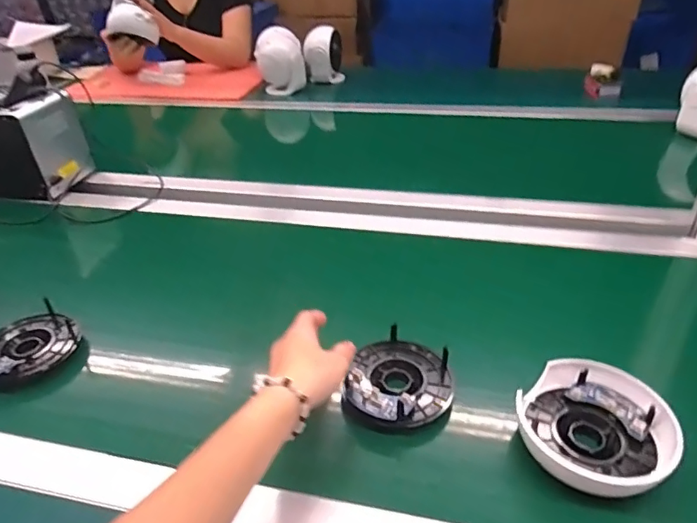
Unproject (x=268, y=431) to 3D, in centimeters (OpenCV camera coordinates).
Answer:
(-5.2, 10.9, 32.8)

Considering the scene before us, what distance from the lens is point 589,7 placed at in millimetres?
2274

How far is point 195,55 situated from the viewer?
1510 millimetres

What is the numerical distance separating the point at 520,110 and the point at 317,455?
1020 millimetres

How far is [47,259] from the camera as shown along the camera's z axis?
0.896 meters

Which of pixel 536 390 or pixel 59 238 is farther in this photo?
pixel 59 238

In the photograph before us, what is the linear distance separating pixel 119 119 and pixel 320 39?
1.996 feet

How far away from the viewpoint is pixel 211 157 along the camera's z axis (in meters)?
1.569

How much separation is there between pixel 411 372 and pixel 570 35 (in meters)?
2.394

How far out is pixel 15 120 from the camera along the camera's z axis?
0.777m

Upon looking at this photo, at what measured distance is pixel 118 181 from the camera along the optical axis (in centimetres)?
93.1

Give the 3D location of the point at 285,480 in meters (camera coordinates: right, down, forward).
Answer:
(-0.060, 0.210, 0.487)

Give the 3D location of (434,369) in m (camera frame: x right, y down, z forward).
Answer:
(0.081, 0.101, 0.479)

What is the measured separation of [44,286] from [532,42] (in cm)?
227.7

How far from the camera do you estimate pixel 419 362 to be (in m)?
0.484

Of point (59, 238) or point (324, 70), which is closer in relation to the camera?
point (59, 238)

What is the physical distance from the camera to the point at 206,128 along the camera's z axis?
152.0 centimetres

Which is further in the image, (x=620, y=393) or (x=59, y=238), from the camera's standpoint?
(x=59, y=238)

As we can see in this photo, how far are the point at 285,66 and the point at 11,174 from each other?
0.692m

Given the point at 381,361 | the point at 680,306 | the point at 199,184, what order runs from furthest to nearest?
1. the point at 199,184
2. the point at 680,306
3. the point at 381,361

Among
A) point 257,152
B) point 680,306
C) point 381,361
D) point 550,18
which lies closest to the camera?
point 381,361

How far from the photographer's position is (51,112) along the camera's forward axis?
833 millimetres

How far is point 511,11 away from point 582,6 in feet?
1.001
